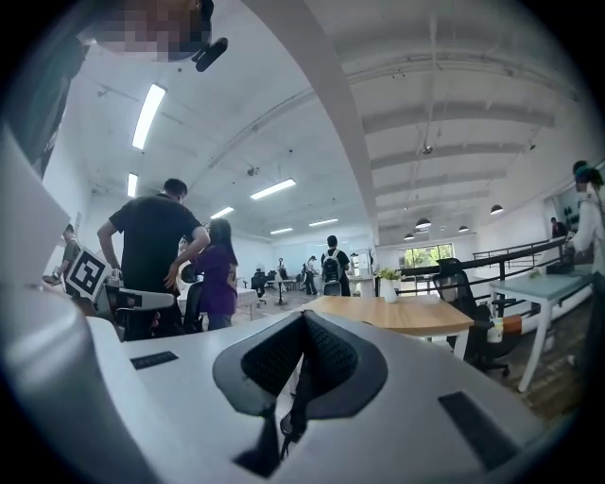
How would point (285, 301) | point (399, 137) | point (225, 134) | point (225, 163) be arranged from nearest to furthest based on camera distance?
point (225, 134), point (399, 137), point (225, 163), point (285, 301)

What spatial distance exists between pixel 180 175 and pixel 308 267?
17.363 ft

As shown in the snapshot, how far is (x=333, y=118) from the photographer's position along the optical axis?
86.4cm

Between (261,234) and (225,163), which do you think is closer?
(225,163)

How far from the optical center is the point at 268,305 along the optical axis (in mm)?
4009

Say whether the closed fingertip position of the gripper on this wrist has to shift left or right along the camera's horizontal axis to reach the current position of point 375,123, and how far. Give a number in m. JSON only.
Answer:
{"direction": "right", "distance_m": 1.403}

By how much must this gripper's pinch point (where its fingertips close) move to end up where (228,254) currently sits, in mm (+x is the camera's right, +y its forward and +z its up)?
(-600, 981, -67)

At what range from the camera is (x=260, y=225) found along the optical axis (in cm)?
692.9

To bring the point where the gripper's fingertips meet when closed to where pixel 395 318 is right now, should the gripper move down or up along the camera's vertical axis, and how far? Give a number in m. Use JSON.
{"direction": "down", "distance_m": 0.433}

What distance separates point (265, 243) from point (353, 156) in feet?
21.00

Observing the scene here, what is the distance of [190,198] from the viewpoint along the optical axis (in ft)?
13.94

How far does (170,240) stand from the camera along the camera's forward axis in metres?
0.70

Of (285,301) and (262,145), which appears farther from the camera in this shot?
(285,301)

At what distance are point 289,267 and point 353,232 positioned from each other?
3.35 metres

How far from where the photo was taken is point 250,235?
256.92 inches

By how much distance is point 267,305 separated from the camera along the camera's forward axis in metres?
3.96

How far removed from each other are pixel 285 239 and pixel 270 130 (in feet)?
17.20

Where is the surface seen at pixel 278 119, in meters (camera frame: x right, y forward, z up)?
(-0.391, 1.891, 1.957)

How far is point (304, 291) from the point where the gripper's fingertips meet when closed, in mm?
6537

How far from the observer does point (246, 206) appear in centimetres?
555.5

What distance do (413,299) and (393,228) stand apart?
6.78m

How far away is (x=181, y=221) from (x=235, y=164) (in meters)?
3.15

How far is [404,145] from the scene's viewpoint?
2.65m

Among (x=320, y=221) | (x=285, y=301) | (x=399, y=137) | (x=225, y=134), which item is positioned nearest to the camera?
(x=225, y=134)

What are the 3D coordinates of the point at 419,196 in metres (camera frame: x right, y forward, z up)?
(4.571, 4.543, 1.725)

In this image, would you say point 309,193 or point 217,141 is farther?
point 309,193

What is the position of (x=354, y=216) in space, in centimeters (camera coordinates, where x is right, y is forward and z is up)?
(229.9, 611.3, 107.9)
